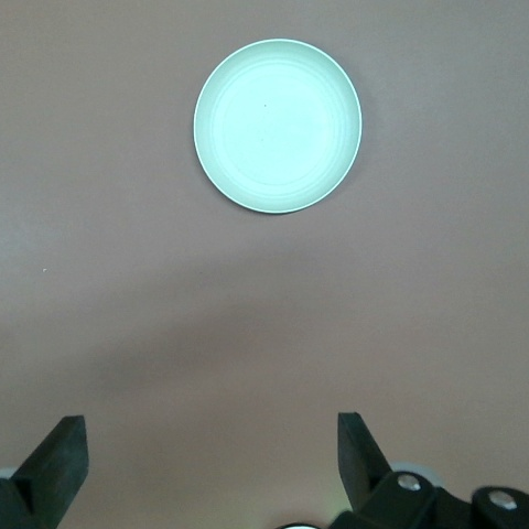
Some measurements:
> Test: the pale green plate near (278,107) width greater than 100 millimeters?
Yes
> At what distance from the camera does the pale green plate near (278,107) appear, in mm? Number only.
579
